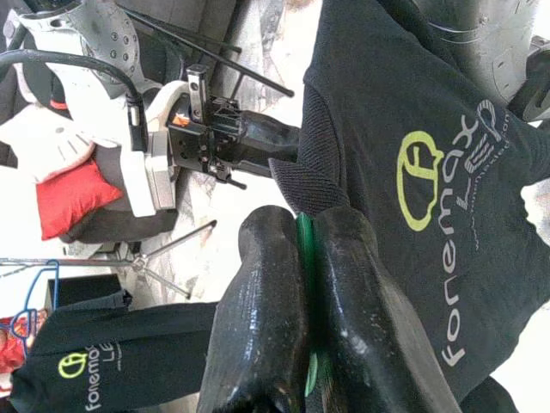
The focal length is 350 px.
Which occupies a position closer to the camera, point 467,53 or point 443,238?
point 443,238

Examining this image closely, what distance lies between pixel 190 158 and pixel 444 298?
0.212 meters

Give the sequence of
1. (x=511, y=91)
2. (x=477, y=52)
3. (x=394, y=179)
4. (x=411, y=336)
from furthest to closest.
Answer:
(x=511, y=91) > (x=477, y=52) > (x=394, y=179) > (x=411, y=336)

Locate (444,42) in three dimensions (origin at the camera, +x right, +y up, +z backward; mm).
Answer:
(135, 133, -282)

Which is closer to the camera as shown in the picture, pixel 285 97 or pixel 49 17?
pixel 49 17

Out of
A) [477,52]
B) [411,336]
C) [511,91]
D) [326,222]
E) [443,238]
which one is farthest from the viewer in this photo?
[511,91]

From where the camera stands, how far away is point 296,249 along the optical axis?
74mm

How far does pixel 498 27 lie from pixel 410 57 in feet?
0.357

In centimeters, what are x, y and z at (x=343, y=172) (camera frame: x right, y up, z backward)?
(2.3, 1.2, -12.7)

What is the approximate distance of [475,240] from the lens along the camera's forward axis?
28.8cm

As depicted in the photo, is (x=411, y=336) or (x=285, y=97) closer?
(x=411, y=336)

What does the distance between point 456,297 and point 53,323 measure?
99.4cm

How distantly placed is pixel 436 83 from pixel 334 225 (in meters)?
0.203

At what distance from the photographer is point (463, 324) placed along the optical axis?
0.847 feet

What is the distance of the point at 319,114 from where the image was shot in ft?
0.423

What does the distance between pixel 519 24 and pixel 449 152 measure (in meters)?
0.129

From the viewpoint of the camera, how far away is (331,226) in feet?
0.270

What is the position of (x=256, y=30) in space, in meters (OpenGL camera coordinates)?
(-0.084, 0.650, -1.286)

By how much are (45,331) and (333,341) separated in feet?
3.550

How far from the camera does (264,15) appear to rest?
49.49 inches

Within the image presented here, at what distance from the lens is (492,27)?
0.272 meters

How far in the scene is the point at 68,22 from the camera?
0.229 m

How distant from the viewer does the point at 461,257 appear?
0.267m
